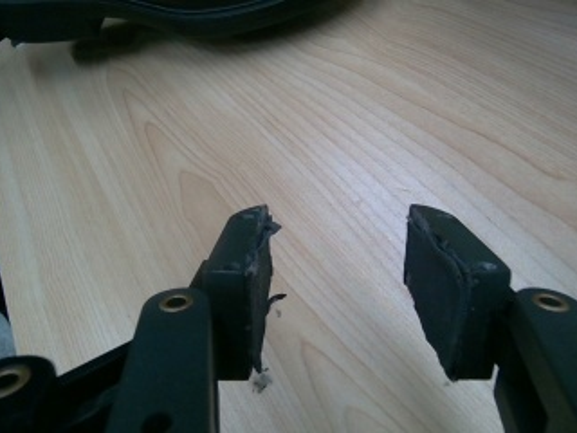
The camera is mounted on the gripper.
Between the surface at (164, 36) and the surface at (45, 352), the lens is nearest to the surface at (45, 352).
Between the surface at (435, 98) and the surface at (78, 258), the lens is nearest to the surface at (435, 98).
Between the surface at (269, 186) and the surface at (567, 177), the lens is nearest to the surface at (567, 177).
